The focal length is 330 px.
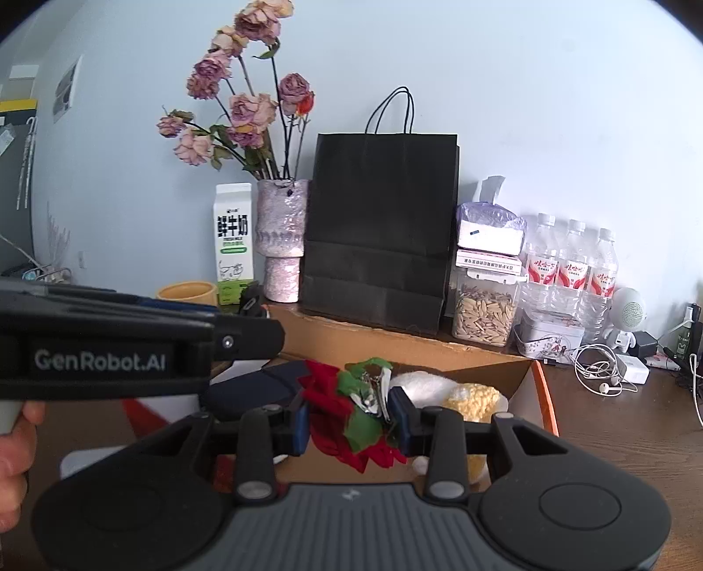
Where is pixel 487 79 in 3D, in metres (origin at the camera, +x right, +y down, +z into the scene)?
(0.245, -0.432, 0.443)

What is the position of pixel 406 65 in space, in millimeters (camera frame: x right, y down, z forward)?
(102, -480, 483)

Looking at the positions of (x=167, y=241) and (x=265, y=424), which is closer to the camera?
(x=265, y=424)

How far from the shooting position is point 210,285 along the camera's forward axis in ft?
1.509

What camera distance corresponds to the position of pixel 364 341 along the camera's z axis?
1.192 feet

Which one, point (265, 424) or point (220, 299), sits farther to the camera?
point (220, 299)

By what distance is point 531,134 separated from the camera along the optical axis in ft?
1.482

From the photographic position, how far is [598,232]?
1.462 ft

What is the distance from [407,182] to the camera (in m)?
0.477

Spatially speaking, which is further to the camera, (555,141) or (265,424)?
(555,141)

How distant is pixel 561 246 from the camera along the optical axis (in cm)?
47.8

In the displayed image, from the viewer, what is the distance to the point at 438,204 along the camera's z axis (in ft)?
1.516

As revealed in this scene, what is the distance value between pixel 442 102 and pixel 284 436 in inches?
24.16

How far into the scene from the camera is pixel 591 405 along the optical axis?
33.1 cm

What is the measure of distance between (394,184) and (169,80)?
82.5cm

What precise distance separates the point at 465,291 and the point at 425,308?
7.2 centimetres

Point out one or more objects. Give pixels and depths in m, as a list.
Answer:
- red-green fabric flower (340,408): 0.118 m

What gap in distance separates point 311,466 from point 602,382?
1.375 ft
